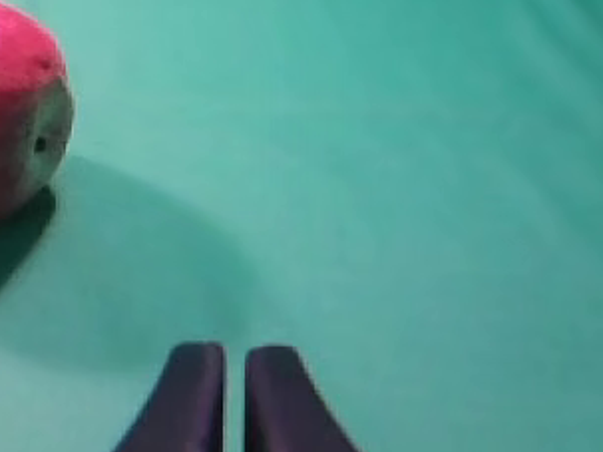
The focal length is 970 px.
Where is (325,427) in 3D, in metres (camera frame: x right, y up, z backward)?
(0.002, -0.020, -0.099)

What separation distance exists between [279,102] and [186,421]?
1.028 feet

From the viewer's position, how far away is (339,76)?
1.377 feet

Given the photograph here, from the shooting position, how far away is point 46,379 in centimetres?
29.0

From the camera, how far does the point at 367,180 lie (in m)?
0.370

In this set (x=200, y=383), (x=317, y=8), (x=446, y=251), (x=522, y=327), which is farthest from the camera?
(x=317, y=8)

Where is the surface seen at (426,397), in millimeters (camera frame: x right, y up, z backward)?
(37, -50, -299)

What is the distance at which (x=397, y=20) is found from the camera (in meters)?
0.459

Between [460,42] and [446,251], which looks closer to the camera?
[446,251]

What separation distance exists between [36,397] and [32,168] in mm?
74

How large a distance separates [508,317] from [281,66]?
0.158 metres

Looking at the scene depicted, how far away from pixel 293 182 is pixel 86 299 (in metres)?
0.094

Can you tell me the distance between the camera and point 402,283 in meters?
0.332

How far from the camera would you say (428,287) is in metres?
0.332

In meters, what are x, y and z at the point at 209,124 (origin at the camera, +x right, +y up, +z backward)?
(-0.037, 0.041, -0.387)

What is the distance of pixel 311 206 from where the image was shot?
1.170 ft

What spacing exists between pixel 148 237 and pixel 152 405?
239 mm

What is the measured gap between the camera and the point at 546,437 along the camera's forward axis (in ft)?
0.960

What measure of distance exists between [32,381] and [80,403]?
0.66 inches

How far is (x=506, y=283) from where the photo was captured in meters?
0.337

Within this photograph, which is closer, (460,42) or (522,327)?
(522,327)

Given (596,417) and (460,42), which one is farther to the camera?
(460,42)

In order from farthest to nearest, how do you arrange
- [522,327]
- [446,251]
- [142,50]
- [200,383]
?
[142,50], [446,251], [522,327], [200,383]
